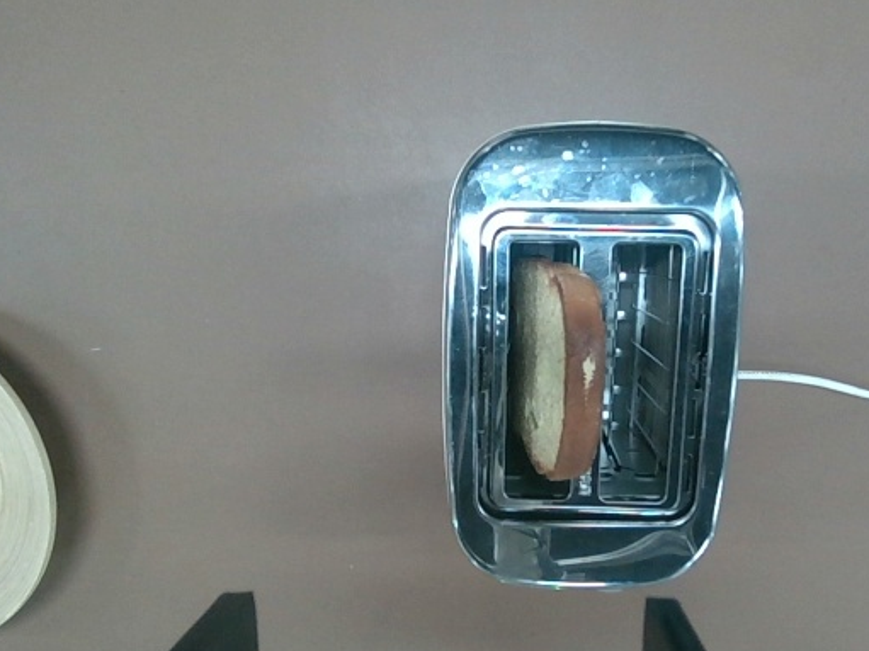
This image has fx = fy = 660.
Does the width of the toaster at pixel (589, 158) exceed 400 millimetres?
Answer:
no
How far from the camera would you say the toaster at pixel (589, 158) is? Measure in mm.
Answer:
324 millimetres
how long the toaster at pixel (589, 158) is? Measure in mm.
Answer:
249 millimetres
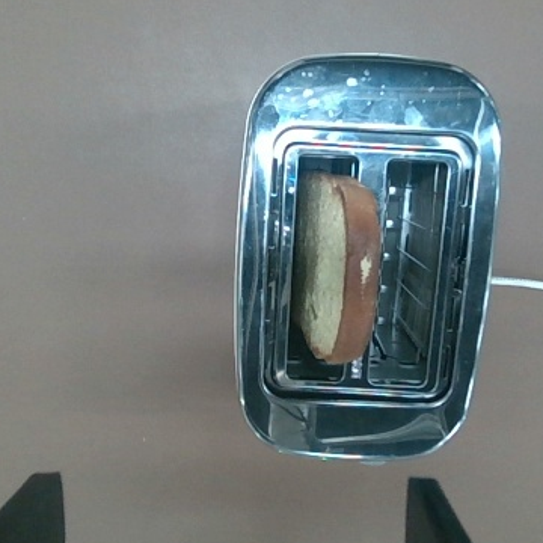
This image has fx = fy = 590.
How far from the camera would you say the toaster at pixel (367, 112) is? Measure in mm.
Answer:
332 millimetres
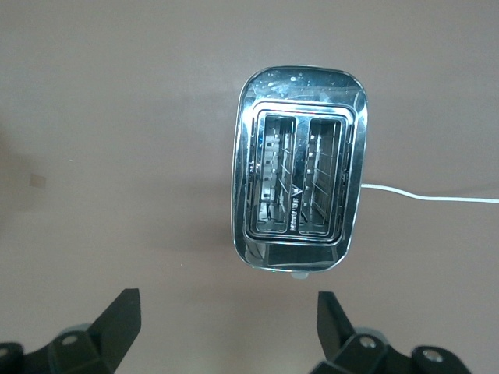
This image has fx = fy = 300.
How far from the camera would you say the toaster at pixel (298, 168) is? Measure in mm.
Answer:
360 millimetres
